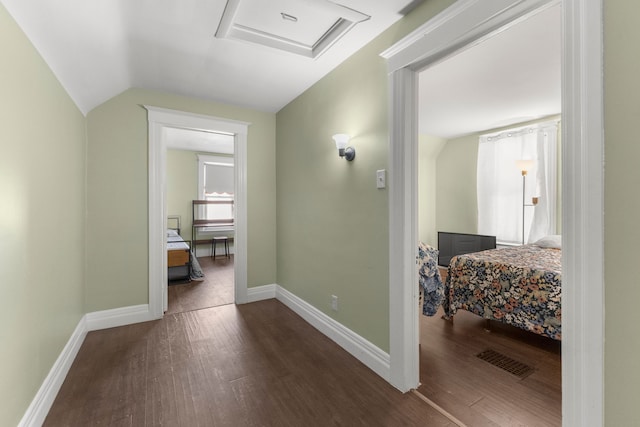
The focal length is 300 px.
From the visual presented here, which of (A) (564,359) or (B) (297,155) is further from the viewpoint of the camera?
(B) (297,155)

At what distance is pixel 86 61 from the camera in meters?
2.04

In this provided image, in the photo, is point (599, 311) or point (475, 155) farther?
point (475, 155)

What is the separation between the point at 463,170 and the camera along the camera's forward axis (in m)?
5.30

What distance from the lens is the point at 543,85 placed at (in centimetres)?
299

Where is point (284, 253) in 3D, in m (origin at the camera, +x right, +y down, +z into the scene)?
(-0.44, 0.49, 3.65)

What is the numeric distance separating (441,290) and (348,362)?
1.19 m

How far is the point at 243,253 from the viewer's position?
11.9ft

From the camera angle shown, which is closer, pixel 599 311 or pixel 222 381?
pixel 599 311

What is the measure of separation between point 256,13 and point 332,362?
250cm

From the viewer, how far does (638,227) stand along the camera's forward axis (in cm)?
100

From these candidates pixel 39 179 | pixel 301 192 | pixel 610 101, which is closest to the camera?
pixel 610 101

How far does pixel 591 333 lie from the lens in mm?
1092

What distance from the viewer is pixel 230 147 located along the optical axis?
20.8 feet

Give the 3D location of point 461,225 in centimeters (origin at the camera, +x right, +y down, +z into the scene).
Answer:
(256, 22, 534)

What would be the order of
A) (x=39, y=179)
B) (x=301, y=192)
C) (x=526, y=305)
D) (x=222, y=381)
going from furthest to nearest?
(x=301, y=192)
(x=526, y=305)
(x=222, y=381)
(x=39, y=179)

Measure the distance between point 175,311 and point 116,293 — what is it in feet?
2.11

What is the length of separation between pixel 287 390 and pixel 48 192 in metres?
1.97

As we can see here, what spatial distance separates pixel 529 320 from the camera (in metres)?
2.48

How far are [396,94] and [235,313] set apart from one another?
2750 mm

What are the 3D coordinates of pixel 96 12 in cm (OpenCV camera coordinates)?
(-124, -112, 164)

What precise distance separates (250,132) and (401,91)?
7.47 feet

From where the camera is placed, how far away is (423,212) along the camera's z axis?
5.52 metres
